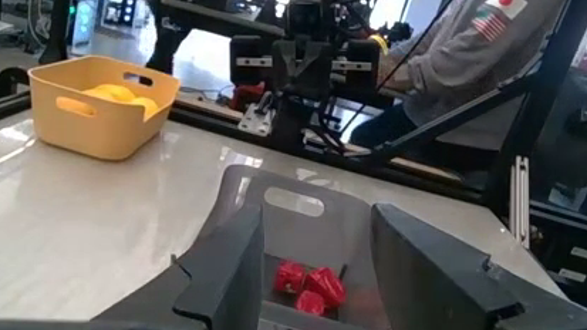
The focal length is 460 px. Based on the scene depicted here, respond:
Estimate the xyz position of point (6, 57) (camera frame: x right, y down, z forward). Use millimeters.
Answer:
(-2599, -971, 4014)

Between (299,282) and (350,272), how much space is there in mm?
49

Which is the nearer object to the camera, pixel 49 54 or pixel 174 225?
pixel 174 225

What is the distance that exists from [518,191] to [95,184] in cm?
61.2

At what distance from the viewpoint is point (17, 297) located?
307mm

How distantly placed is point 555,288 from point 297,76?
38.9 centimetres

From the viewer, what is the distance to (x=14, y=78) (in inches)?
26.25

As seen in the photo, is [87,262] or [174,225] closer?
[87,262]

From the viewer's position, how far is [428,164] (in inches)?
35.22

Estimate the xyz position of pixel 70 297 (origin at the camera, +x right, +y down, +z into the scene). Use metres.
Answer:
(-0.159, 0.094, 0.322)

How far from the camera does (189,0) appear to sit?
4.697 feet

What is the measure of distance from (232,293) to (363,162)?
27.41 inches

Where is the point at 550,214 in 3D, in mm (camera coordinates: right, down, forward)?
(440, 84, 805)

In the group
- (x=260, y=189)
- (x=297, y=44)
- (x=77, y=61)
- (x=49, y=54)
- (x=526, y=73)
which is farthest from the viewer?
(x=49, y=54)

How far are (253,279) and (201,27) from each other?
4.658 feet

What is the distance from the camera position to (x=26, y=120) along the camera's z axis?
0.581 m

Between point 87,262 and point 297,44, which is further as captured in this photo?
point 297,44

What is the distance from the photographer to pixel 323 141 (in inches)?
30.04

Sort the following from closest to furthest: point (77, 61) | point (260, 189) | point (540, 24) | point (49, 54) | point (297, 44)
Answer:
point (260, 189)
point (297, 44)
point (77, 61)
point (540, 24)
point (49, 54)

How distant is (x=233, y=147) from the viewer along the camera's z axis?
695 mm

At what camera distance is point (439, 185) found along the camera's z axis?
2.512 feet

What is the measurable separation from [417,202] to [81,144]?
468mm

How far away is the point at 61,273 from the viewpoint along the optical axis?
34.1 centimetres
